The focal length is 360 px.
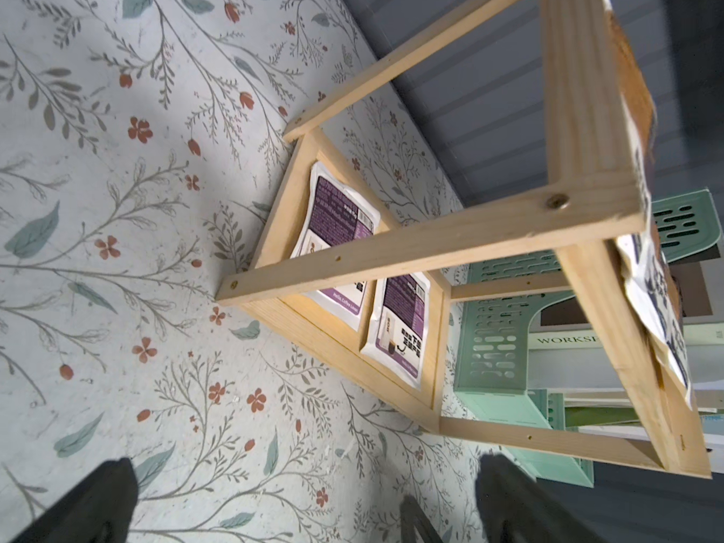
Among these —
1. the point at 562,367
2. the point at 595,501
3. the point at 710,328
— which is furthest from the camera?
the point at 595,501

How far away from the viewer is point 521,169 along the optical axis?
2.074 ft

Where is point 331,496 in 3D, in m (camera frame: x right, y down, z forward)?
(-0.028, 0.181, 0.311)

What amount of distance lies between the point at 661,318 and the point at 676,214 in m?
0.329

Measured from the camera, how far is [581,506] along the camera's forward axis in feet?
2.408

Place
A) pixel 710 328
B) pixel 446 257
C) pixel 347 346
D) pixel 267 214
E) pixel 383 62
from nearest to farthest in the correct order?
pixel 446 257
pixel 383 62
pixel 267 214
pixel 347 346
pixel 710 328

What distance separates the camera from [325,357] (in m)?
0.295

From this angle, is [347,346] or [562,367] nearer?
[347,346]

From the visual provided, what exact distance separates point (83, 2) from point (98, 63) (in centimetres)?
3.6

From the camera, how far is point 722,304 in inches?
17.00

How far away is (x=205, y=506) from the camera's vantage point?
0.219 meters

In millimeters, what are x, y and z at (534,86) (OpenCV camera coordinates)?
(223, -231, 532)

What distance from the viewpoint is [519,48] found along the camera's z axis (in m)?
0.500

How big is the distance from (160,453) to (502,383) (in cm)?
41.6

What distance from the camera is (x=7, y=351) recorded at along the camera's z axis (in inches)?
5.92

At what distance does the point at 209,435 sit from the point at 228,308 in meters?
0.082

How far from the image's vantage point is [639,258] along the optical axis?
0.682ft

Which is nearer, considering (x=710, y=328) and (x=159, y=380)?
(x=159, y=380)

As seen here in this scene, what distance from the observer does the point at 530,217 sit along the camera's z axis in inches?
5.20

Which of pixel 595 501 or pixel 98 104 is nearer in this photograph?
pixel 98 104

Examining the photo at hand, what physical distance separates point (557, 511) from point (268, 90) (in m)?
0.338

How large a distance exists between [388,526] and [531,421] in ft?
0.817

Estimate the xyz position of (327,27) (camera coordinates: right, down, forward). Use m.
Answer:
(-0.042, -0.259, 0.412)
